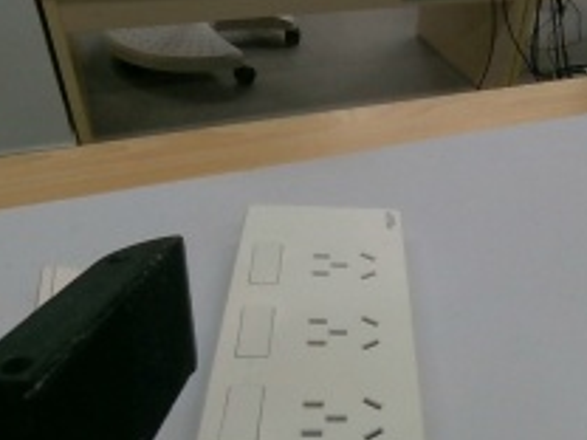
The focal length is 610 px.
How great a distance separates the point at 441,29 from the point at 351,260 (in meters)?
1.863

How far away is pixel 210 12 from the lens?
4.656 feet

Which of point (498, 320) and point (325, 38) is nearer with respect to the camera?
point (498, 320)

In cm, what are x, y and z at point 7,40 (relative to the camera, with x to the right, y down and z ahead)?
(-55.2, -35.2, 130.6)

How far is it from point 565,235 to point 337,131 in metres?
0.207

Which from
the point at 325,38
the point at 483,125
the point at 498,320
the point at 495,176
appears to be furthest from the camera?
the point at 325,38

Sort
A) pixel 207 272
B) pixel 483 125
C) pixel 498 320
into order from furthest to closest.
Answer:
pixel 483 125
pixel 207 272
pixel 498 320

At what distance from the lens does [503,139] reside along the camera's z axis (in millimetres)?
447

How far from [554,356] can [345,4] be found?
132.8 cm

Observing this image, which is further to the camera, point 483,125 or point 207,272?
point 483,125

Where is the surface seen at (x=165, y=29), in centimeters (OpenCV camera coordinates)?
(-36.6, -55.9, 188.4)

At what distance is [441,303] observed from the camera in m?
0.317

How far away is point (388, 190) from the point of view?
39.7 centimetres

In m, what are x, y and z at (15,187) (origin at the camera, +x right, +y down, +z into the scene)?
(-0.180, -0.021, 0.437)

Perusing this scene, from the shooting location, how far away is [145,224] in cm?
37.1

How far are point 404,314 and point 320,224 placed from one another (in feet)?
0.251

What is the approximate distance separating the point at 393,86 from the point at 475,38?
0.283 metres

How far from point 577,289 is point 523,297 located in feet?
0.110

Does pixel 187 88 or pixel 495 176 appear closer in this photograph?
pixel 495 176

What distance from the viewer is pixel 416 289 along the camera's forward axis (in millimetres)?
325

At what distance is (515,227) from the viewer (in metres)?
0.365

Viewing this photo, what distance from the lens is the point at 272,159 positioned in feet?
1.522

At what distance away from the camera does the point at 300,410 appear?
0.240m
